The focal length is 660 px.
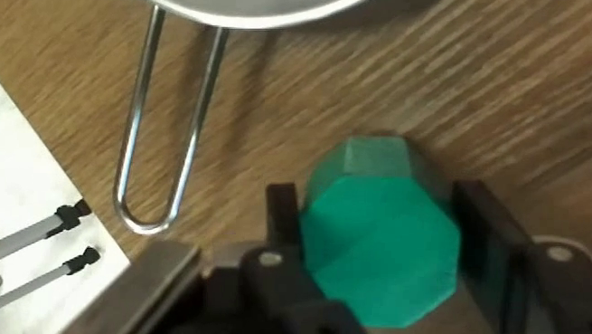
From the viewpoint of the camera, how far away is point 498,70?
0.188 metres

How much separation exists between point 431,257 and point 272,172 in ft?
0.246

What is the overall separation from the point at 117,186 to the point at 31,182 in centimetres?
100.4

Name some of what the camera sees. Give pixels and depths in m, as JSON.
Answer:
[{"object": "short green cylinder", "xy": [380, 253], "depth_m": 0.157}]

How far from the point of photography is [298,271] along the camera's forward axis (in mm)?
123

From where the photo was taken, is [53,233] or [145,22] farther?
[53,233]

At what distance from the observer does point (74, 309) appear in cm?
116.5

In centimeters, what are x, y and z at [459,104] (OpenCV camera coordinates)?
(4.7, -1.8, 19.4)

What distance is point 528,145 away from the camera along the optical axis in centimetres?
19.1

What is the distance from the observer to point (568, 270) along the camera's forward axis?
12.5 cm

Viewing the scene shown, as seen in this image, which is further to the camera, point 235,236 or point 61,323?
point 61,323

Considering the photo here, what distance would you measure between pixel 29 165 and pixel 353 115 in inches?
40.64

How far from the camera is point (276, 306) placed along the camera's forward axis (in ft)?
0.360

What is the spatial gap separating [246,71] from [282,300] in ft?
0.372

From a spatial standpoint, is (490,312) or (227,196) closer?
(490,312)

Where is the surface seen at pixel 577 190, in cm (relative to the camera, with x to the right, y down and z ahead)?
(7.9, 0.7, 19.0)

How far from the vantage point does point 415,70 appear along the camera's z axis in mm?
195

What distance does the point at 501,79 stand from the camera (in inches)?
7.43
